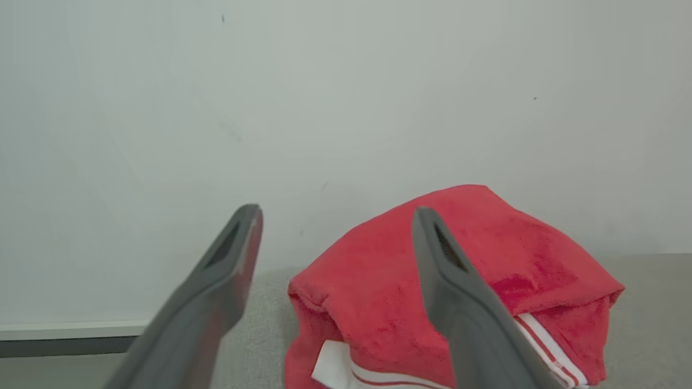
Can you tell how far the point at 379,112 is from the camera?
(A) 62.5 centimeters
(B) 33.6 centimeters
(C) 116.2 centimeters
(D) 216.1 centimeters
A
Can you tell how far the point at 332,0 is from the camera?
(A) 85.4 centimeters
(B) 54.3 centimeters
B
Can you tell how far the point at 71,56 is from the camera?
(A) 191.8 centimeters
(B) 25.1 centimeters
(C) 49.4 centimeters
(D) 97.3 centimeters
C
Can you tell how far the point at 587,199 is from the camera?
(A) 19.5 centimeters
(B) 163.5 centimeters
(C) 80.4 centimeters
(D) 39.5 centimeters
C
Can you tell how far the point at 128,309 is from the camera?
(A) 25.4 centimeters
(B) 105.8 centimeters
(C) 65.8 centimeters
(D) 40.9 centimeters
C
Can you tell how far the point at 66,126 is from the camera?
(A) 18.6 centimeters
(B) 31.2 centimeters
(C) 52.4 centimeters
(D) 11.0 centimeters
C
